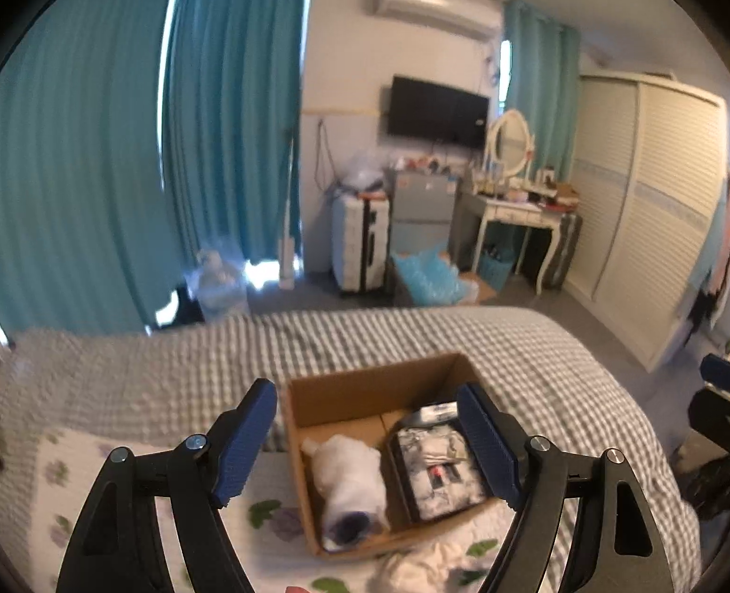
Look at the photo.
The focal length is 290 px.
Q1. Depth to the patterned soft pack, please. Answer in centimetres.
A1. 25.5 centimetres

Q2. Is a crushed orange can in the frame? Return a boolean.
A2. False

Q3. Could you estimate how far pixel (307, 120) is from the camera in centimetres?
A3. 158.9 centimetres

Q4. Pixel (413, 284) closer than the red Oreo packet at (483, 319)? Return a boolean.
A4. Not found

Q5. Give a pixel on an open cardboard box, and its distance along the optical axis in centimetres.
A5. (367, 392), 34.5 centimetres

